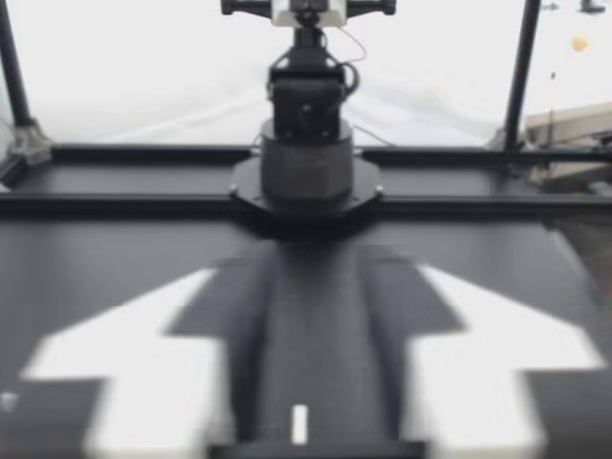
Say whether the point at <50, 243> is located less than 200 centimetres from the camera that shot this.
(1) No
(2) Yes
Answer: (2)
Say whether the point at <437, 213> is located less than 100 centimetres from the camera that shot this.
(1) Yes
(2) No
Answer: (1)
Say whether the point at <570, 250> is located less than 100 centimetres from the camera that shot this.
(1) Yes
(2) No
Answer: (1)
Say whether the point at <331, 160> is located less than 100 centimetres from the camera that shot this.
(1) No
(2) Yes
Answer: (2)
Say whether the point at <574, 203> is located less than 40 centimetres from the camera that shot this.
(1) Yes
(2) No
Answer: (2)
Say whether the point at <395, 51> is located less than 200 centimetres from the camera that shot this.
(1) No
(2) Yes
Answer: (2)
